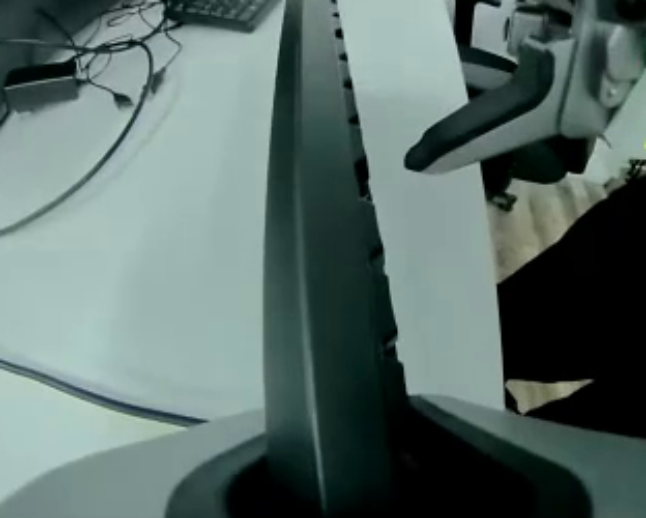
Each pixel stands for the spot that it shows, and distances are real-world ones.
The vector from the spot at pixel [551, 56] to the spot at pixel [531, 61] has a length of one centimetre.
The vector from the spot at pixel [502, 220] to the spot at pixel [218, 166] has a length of one hundred twenty-four centimetres.
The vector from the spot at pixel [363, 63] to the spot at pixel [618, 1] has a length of thirty centimetres.
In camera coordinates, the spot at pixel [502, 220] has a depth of one hundred seventeen centimetres.
